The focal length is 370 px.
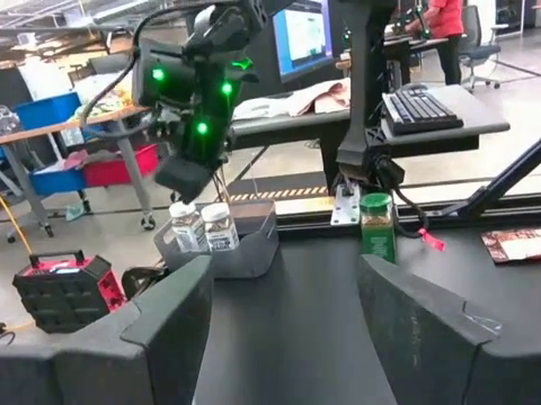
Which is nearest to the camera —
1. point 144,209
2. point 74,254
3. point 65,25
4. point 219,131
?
point 219,131

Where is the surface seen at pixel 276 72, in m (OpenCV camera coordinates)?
(0.015, -0.350, 0.987)

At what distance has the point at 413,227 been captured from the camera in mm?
622

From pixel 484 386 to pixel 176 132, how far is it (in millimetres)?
440

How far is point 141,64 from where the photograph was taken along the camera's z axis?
39.3cm

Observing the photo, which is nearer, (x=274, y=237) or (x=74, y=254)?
(x=274, y=237)

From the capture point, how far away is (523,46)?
18.199 feet

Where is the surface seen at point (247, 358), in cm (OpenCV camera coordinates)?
(-2.8, 18.7, 43.4)

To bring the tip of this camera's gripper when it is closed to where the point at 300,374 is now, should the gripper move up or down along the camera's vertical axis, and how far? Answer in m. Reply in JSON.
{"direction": "down", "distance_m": 0.168}

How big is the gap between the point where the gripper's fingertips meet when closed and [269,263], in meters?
0.502

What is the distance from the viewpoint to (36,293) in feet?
6.150

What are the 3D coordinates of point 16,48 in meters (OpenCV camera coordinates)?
(-3.391, -2.052, 4.677)

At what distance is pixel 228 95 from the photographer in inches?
17.34

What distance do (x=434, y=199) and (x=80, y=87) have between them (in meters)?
3.084

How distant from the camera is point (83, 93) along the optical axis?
2.937 metres

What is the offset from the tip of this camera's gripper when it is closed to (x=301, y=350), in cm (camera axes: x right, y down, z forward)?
(3.1, 15.4, 31.9)

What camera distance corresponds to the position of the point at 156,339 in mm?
60

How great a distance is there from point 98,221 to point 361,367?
366.1 centimetres

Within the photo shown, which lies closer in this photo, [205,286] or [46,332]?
[205,286]

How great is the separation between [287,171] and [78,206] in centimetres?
225.5

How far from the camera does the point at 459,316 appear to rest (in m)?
0.069

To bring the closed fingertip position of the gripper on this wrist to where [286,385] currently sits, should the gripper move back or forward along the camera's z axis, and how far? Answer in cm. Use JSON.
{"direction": "forward", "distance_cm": 27.9}

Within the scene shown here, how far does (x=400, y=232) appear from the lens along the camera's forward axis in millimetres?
613

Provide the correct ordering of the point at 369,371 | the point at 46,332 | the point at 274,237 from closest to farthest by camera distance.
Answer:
the point at 369,371 → the point at 274,237 → the point at 46,332

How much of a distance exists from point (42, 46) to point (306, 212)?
5.506 metres

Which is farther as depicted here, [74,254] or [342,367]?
[74,254]
